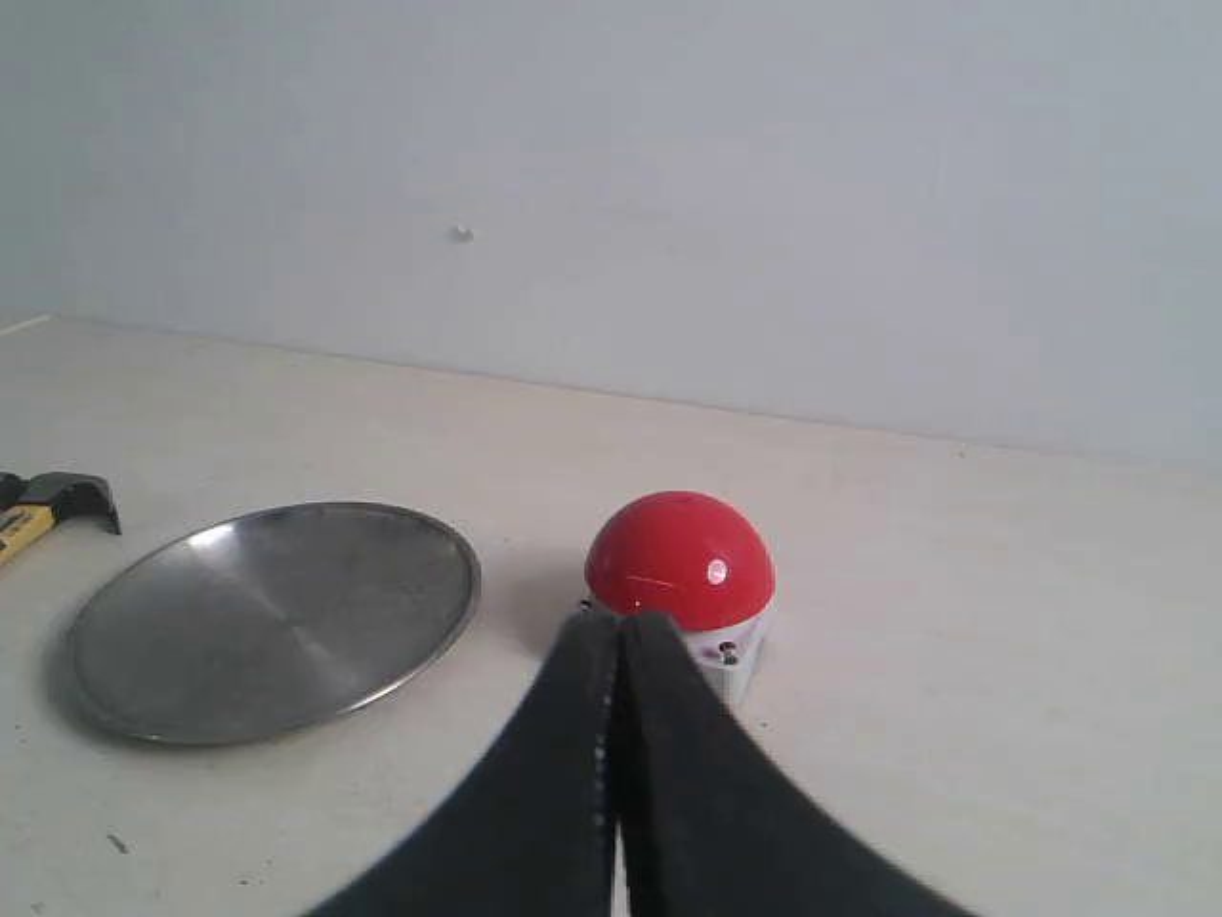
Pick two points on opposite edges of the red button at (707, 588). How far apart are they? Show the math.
True span ≈ 9.3 cm
Edge pixels: (610, 518), (766, 631)
Span in pixels = √((766 − 610)² + (631 − 518)²) = 193 px
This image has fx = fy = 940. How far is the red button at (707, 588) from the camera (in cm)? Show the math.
Distance from the camera = focal length × true span / span in pixels = 940 × 9.3 / 193 = 45.3 cm
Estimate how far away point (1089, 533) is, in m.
0.571
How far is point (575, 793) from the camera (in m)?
0.077
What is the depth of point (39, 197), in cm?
93.2
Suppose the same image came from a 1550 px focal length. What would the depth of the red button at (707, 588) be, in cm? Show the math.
Distance from the camera = focal length × true span / span in pixels = 1550 × 9.3 / 193 = 74.7 cm
